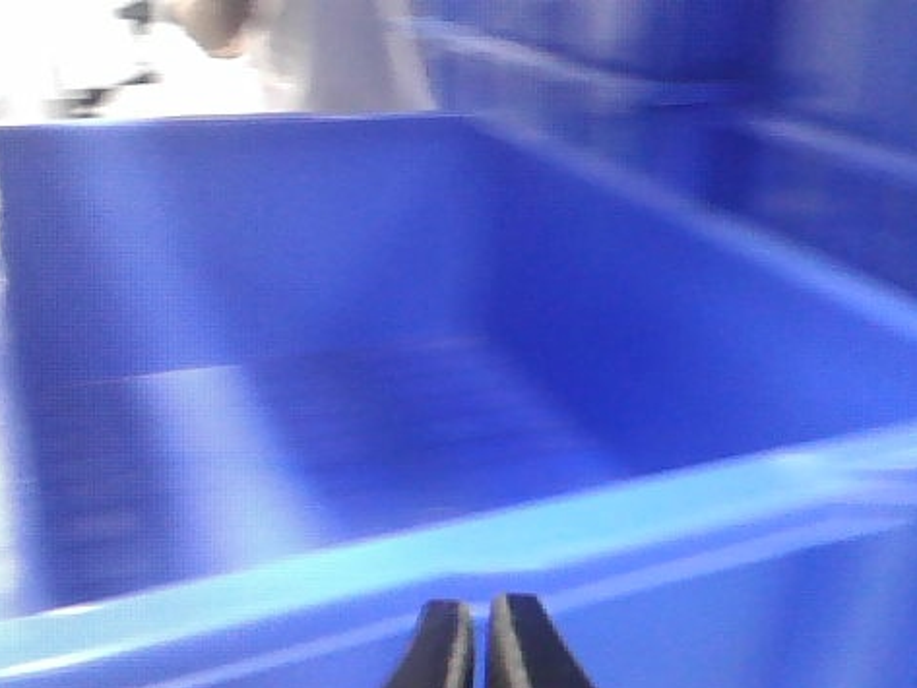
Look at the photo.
The horizontal offset in the image from the tool tip to the smooth-walled open blue bin at pixel 698,506 is 57 mm right.
The smooth-walled open blue bin at pixel 698,506 lies ahead of the gripper tips, along the gripper axis, by 120 mm.
